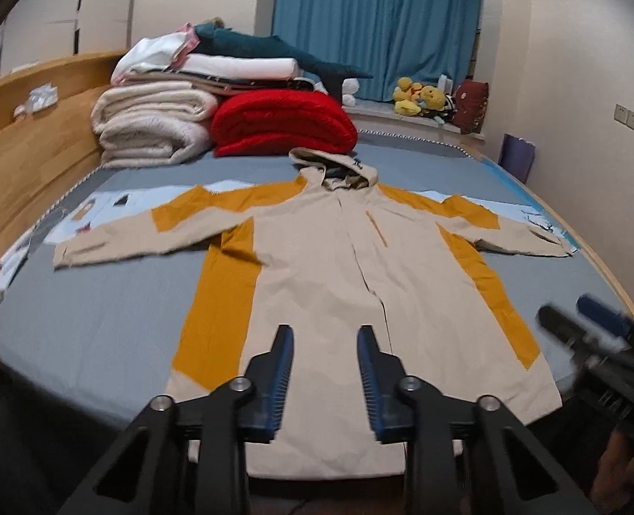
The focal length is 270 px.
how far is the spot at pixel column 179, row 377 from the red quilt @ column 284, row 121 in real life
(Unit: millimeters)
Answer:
That's roughly 896 mm.
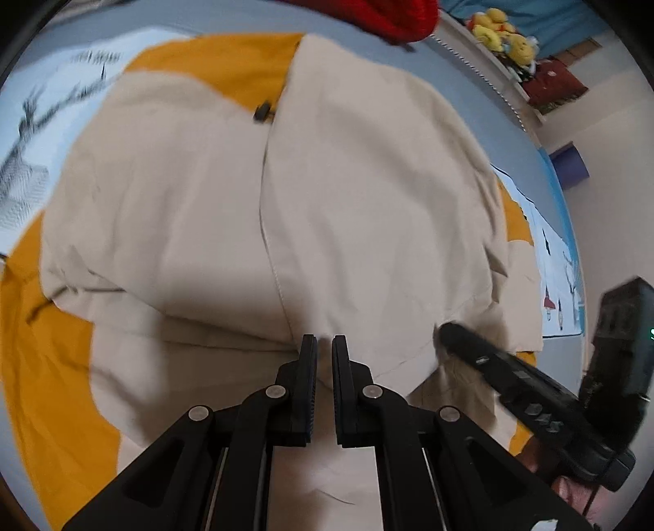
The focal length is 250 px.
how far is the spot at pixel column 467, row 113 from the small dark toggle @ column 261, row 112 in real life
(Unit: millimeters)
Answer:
That's roughly 501 mm.
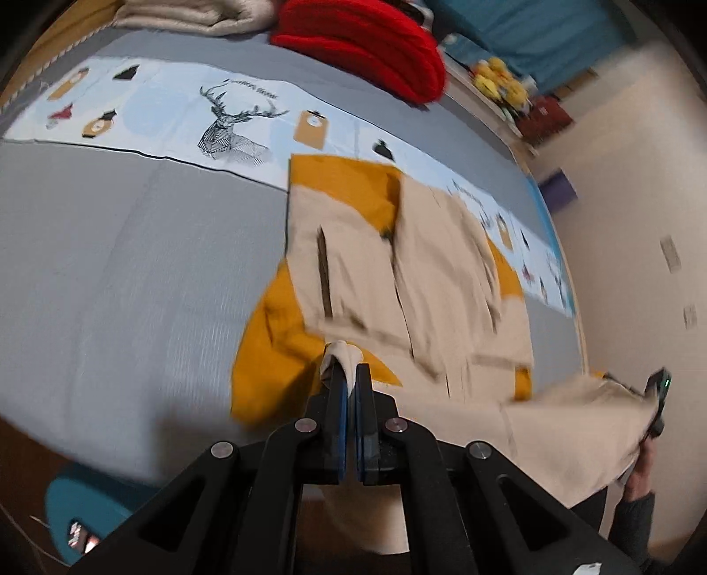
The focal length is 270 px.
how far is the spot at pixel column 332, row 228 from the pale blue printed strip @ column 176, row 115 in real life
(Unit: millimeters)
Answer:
That's roughly 334 mm.
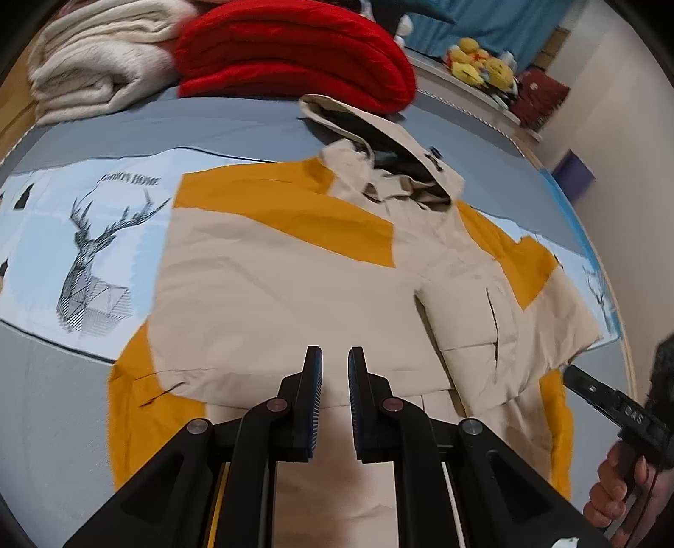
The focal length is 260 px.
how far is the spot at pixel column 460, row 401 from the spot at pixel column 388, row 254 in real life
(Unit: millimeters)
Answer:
That's roughly 188 mm.
